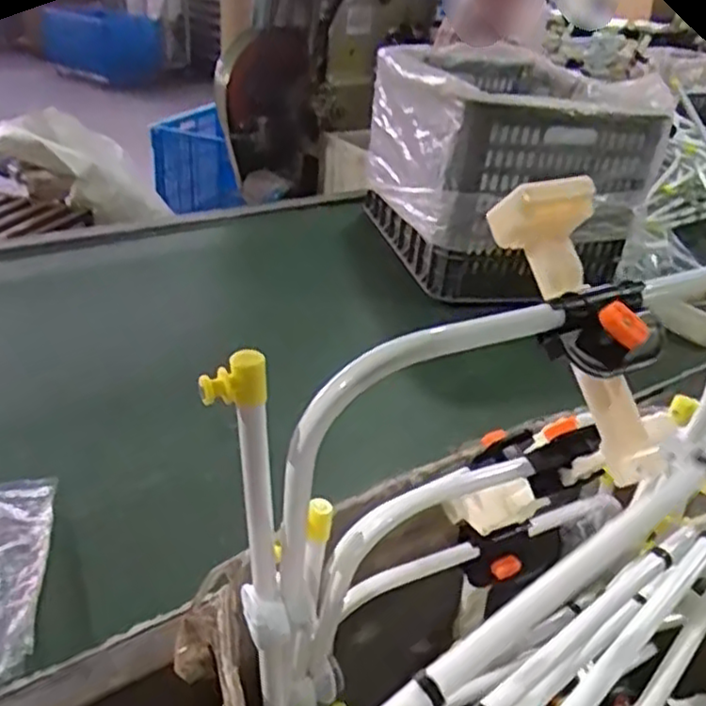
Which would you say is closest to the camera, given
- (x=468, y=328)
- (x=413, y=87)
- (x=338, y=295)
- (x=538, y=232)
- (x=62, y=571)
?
(x=468, y=328)

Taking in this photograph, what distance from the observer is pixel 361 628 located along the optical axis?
85.5cm

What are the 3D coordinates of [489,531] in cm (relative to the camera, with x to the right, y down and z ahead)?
(13.5, 17.6, 68.9)

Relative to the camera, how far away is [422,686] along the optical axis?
367 millimetres

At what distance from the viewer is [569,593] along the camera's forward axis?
396mm

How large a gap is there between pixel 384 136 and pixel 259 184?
0.910 meters

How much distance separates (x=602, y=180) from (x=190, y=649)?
1.112 metres

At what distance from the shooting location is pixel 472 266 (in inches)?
55.61

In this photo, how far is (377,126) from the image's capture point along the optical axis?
5.514 ft

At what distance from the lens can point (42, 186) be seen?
7.028 feet

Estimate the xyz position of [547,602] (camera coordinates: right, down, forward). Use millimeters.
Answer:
(109, 141, 392)

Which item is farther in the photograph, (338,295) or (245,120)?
(245,120)

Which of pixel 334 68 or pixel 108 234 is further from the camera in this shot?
pixel 334 68

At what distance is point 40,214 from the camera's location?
220.8 cm

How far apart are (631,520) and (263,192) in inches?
87.60

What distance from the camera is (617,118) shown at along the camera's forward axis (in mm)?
1250

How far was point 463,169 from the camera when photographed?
4.159 ft

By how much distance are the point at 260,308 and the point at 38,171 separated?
79.1 cm

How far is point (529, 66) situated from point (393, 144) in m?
0.457

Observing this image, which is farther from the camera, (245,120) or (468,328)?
(245,120)

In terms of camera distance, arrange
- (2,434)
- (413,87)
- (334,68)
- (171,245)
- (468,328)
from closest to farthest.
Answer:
1. (468,328)
2. (2,434)
3. (413,87)
4. (171,245)
5. (334,68)

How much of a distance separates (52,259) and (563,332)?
1.265 metres

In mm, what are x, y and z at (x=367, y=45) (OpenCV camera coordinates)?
(47, -999, 2266)
